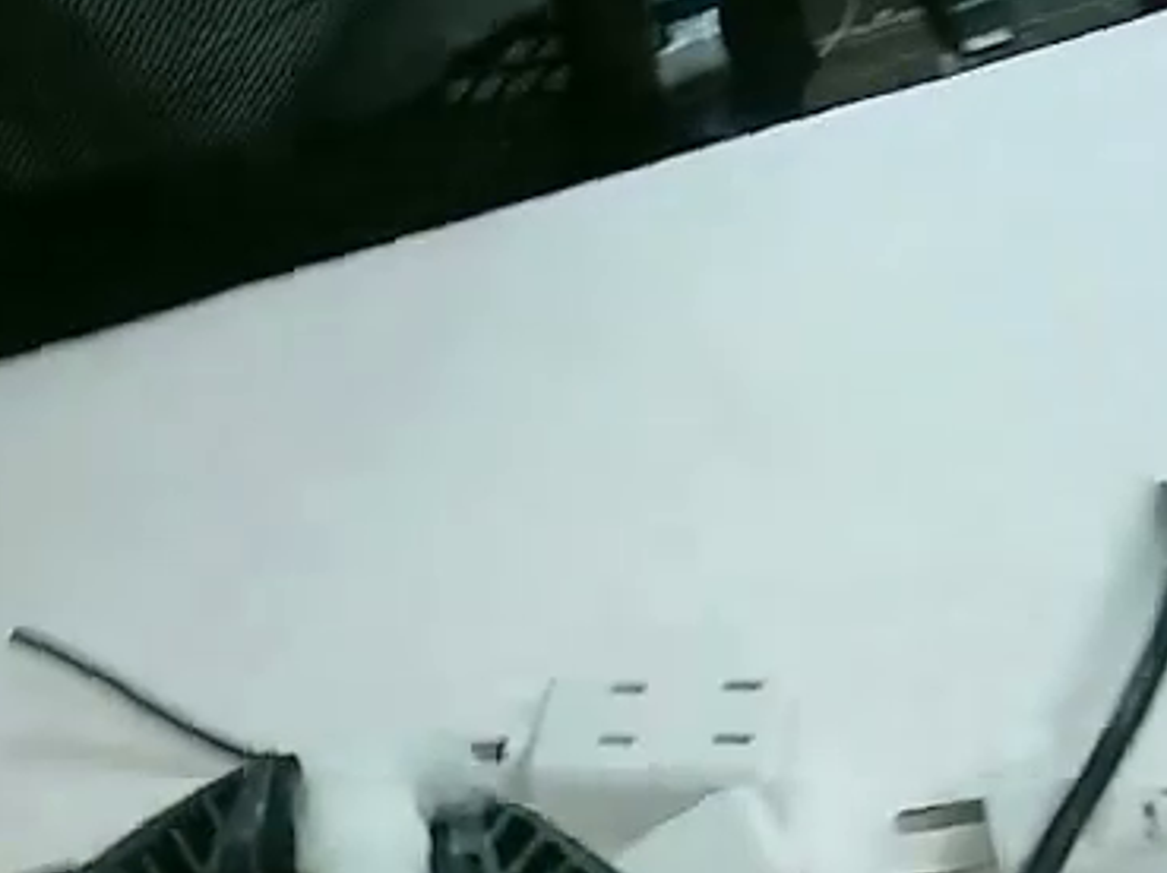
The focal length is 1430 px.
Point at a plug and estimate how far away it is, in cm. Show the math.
Location: (624, 751)
Endpoints: (517, 765), (782, 765)
Apparent span = 782 - 517 = 265 px
Physical span ~ 5.0 cm
Depth = focal length * physical span / apparent span = 1430 * 5.0 / 265 = 27.0 cm
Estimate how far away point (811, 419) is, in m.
0.325
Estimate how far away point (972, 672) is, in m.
0.272
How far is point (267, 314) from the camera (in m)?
0.425
